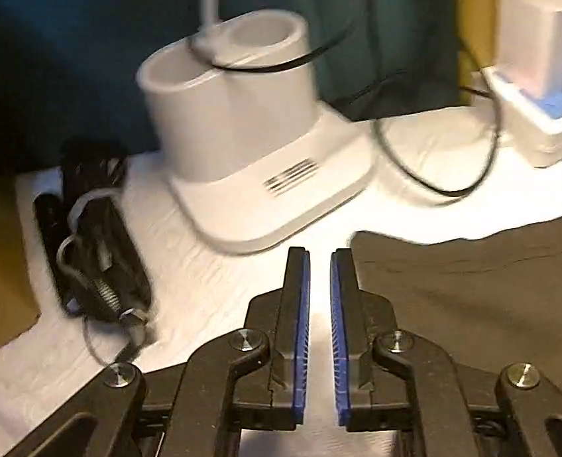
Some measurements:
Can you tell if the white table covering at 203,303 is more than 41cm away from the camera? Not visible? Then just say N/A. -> no
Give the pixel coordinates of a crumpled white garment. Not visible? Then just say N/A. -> N/A
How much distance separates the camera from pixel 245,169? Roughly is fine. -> 21cm
